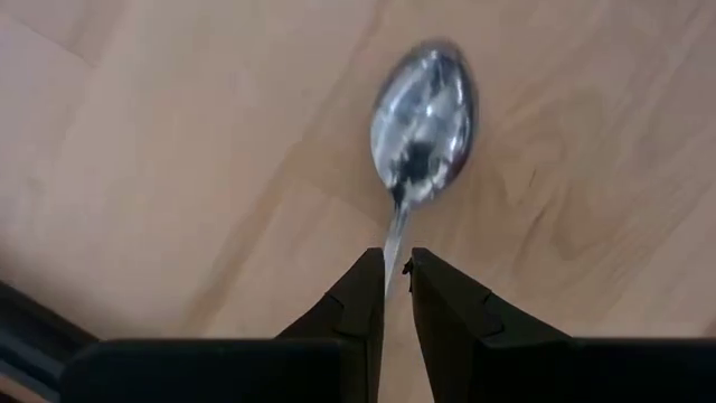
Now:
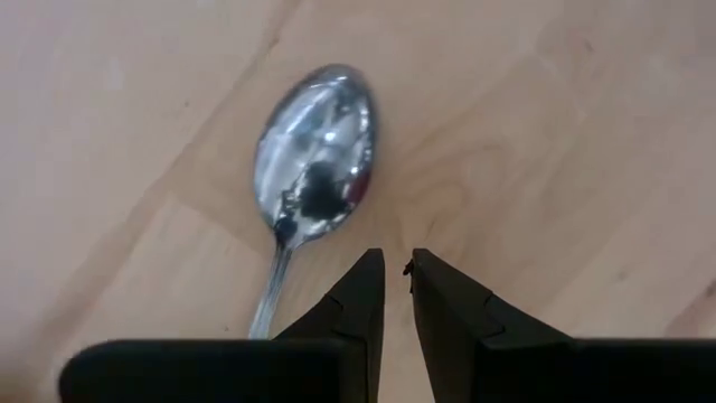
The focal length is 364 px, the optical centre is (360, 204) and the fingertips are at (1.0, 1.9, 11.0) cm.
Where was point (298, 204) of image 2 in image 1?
[406, 173]
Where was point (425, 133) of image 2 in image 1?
[522, 90]
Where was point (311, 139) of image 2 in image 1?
[412, 115]
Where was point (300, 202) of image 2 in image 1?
[408, 171]
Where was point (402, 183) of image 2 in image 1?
[503, 140]
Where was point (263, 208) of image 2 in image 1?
[380, 176]
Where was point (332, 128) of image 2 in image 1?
[430, 102]
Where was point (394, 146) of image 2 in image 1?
[492, 107]
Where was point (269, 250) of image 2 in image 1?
[386, 212]
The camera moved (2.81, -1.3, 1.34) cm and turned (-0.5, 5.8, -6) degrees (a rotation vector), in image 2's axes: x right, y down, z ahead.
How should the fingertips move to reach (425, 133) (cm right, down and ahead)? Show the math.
Same point in image 1: (522, 90)
Lens distortion: small
With the camera's turn undone = (522, 90) rotated by (0.5, -5.8, 6) degrees = (491, 106)
Disparity in x = 491 - 425 = 66 px
Pixels from centre = 491 - 360 = 131 px
Depth = (focal length * move right - pixels from centre * move ahead) / disparity = (364 * 2.81 - 131 * 1.34) / 66 = (1022.84 - 175.54) / 66 = 847.3 / 66 = 12.8 cm
Right of the camera = (x - centre x) * depth / focal length = (425 - 360) * 12.8 / 364 = 2.3 cm
Down from the camera = (y - centre y) * depth / focal length = (133 - 204) * 12.8 / 364 = -2.5 cm
Offset = (right, down, depth) - fingertips = (2.3, -2.5, 12.8) - (1.0, 1.9, 11.0) = (1.3, -4.4, 1.8) cm
Between the fingers? no
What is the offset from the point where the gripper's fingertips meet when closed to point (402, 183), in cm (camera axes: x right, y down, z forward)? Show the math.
Same point in image 1: (503, 140)
Lens distortion: small
With the camera's turn undone = (503, 140) rotated by (0.5, -5.8, 6) degrees = (468, 152)
Disparity in x = 468 - 402 = 66 px
Pixels from centre = 468 - 360 = 108 px
Depth = (focal length * move right - pixels from centre * move ahead) / disparity = (364 * 2.81 - 108 * 1.34) / 66 = (1022.84 - 144.72) / 66 = 878.12 / 66 = 13.3 cm
Right of the camera = (x - centre x) * depth / focal length = (402 - 360) * 13.3 / 364 = 1.5 cm
Down from the camera = (y - centre y) * depth / focal length = (183 - 204) * 13.3 / 364 = -0.8 cm
Offset = (right, down, depth) - fingertips = (1.5, -0.8, 13.3) - (1.0, 1.9, 11.0) = (0.5, -2.7, 2.3) cm
Between the fingers? no
